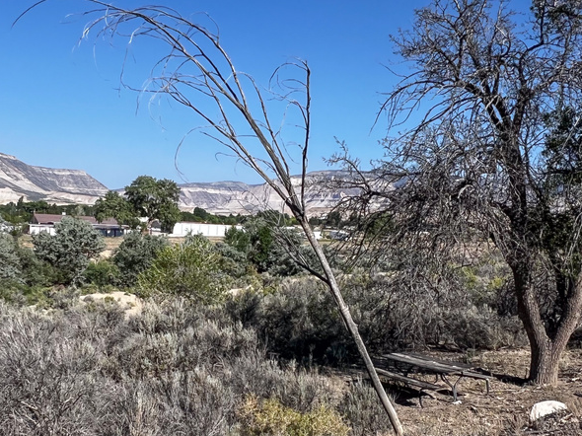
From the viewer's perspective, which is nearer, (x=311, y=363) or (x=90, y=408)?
(x=90, y=408)

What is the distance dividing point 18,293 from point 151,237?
12648mm

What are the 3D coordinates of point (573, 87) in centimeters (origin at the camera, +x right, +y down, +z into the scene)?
(266, -123, 598)

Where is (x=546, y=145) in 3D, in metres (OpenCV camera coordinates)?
(2.63, -0.73, 6.44)

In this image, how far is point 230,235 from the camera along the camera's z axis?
35.3m

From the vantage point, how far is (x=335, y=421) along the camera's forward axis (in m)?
4.67

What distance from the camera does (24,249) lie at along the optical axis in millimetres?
28865

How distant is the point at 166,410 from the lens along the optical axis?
4916 millimetres

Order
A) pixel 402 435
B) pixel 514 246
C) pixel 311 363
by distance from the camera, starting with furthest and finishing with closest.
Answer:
pixel 311 363 → pixel 514 246 → pixel 402 435

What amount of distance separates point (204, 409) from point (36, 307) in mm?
9900

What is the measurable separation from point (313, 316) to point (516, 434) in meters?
5.48

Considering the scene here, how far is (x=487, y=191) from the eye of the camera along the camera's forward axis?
19.2ft

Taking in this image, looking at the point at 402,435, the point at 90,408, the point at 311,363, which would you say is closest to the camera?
the point at 90,408

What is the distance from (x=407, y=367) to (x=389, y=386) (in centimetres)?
70

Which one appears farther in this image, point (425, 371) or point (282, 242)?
point (425, 371)

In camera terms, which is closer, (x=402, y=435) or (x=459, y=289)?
(x=402, y=435)

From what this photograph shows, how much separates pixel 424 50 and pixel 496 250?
227 cm

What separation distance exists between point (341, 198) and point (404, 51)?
5.81 ft

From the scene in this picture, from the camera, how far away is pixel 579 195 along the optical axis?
6.10 meters

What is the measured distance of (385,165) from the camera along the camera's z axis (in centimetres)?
645

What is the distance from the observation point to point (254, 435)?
4.53 m

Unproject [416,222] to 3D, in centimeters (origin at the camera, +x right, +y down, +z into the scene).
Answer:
(124, 6, 599)

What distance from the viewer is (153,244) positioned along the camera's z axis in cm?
2829
